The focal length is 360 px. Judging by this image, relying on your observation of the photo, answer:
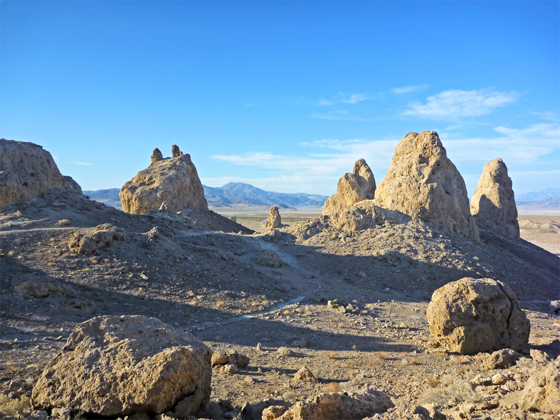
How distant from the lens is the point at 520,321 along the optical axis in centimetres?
1098

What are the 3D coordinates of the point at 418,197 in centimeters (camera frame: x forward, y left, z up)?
(2408, -922, 81)

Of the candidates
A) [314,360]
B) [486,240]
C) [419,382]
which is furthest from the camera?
[486,240]

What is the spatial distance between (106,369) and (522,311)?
11.7 m

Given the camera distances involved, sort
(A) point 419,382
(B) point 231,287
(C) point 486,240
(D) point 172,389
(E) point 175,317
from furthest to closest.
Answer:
1. (C) point 486,240
2. (B) point 231,287
3. (E) point 175,317
4. (A) point 419,382
5. (D) point 172,389

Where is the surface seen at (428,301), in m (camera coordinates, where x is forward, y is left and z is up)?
(18.56, -7.61, -4.69)

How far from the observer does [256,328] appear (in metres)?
13.4

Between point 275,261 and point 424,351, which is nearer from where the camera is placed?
point 424,351

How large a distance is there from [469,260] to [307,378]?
54.8 feet

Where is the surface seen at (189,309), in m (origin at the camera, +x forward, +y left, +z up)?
(14.62, 3.65, -4.01)

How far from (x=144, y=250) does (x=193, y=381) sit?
12.8 metres

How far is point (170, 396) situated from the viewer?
5.71 m

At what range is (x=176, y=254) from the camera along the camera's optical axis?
59.8 feet

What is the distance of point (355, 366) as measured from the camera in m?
10.1

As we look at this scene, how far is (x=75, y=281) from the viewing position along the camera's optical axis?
14492 millimetres

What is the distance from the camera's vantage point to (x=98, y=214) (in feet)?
71.7

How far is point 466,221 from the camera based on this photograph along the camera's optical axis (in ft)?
82.2

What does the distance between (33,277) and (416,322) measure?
49.4 feet

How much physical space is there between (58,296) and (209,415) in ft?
32.3

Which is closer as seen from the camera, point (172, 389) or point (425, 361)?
point (172, 389)

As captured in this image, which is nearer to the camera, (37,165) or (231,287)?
(231,287)

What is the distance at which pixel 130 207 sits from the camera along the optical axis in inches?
1326

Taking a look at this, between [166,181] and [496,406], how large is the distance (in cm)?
3171
